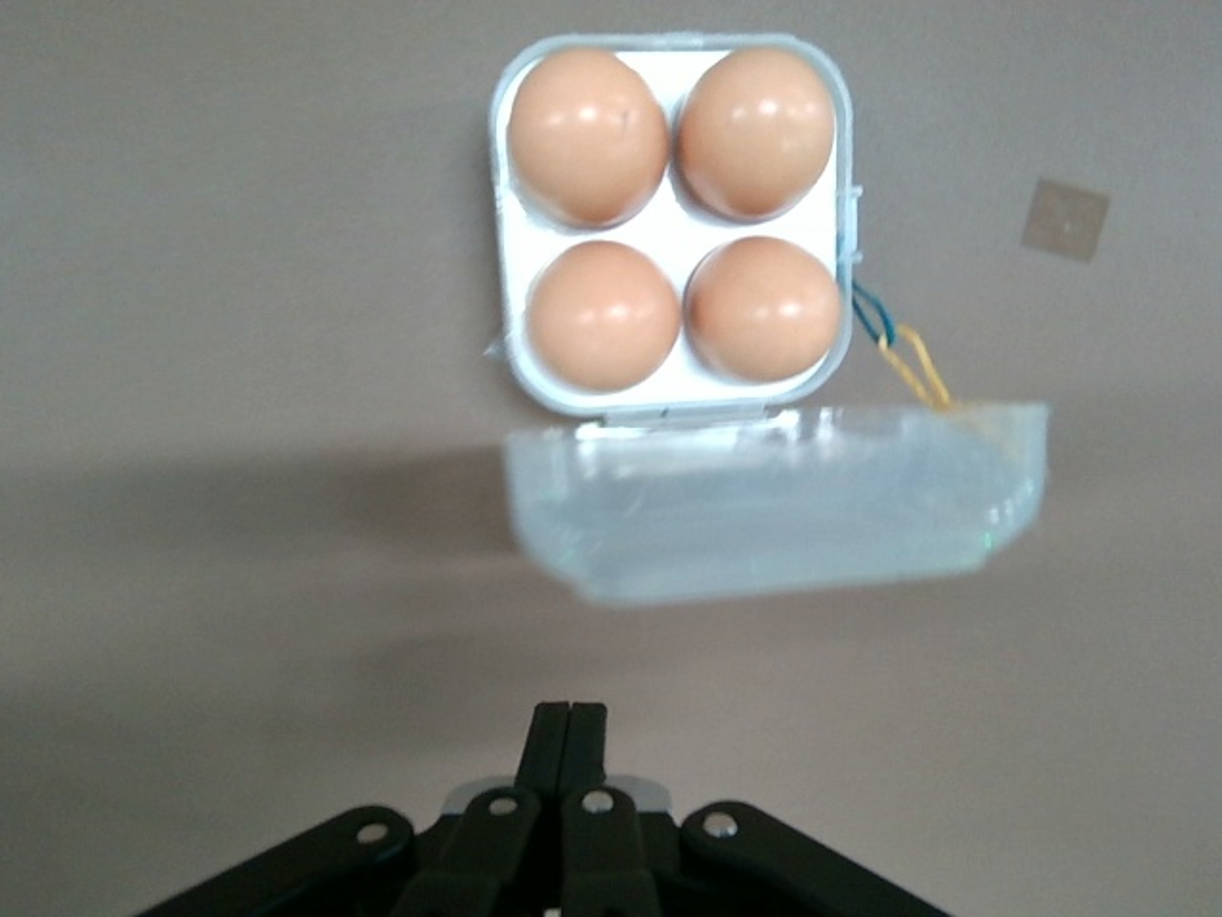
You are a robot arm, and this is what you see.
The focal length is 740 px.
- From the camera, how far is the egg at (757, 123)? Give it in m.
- 0.181 m from the camera.
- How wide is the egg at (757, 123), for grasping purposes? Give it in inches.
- Probably around 1.5 in.
